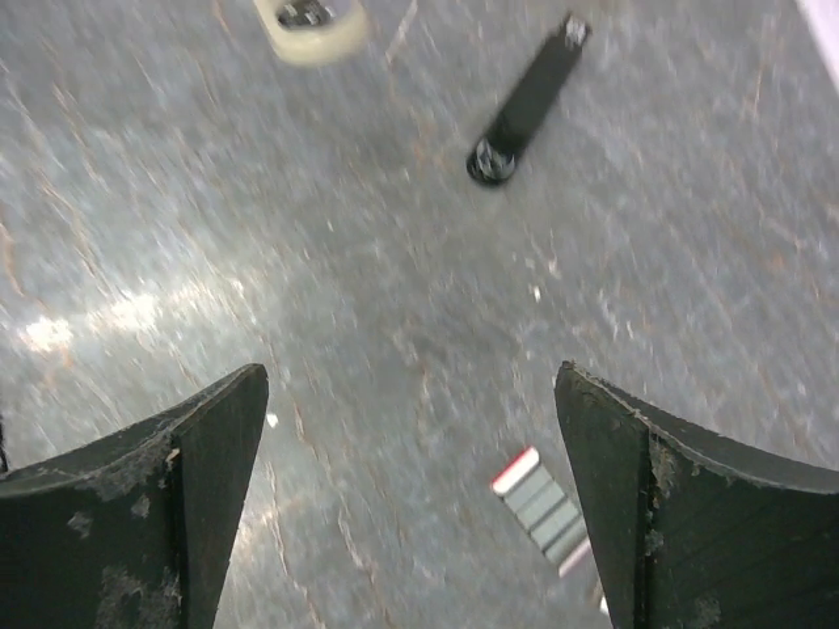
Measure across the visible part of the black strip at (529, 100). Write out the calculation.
True size ≈ 2.7 cm
Edges: (513, 90), (547, 112)
Size in the image = √((547 - 513)² + (112 - 90)²) = 40 px
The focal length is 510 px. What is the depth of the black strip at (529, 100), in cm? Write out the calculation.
Depth = focal length · true size / size in the image = 510 · 2.7 / 40 = 34.4 cm
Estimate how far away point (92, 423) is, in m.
0.308
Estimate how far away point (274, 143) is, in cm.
36.5
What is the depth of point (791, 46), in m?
0.469
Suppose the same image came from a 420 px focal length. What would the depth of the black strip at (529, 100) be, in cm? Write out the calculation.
Depth = focal length · true size / size in the image = 420 · 2.7 / 40 = 28.4 cm
